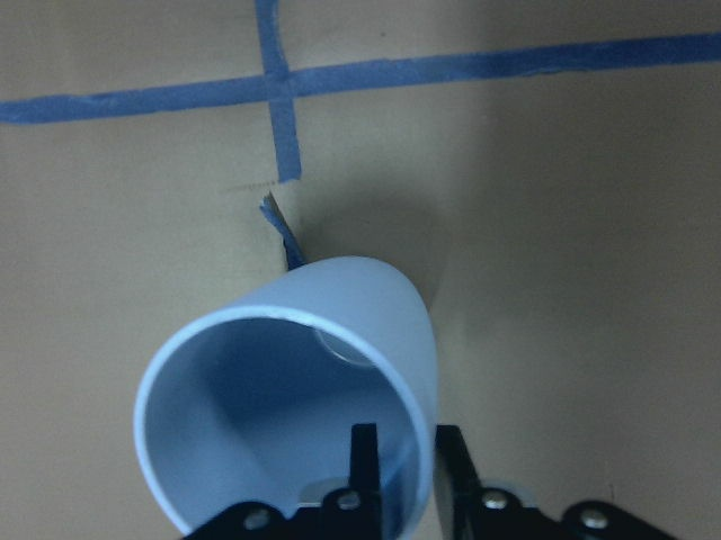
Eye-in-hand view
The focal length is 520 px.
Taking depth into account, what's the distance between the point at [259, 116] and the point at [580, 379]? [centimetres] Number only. 17.8
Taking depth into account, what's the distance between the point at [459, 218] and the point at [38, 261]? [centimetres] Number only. 18.8
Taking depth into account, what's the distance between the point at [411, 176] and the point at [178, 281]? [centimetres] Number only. 11.3
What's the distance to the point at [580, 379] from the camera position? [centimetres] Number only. 23.2
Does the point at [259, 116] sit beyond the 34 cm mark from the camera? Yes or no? no
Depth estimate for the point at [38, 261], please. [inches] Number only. 9.3
